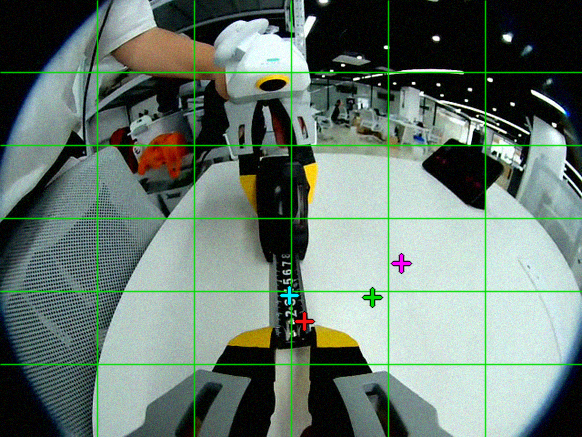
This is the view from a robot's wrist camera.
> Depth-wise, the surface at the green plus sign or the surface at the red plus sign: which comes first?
the surface at the red plus sign
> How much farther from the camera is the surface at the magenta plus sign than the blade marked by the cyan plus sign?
roughly 4.9 centimeters
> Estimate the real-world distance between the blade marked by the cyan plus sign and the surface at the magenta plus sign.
roughly 12.9 centimeters
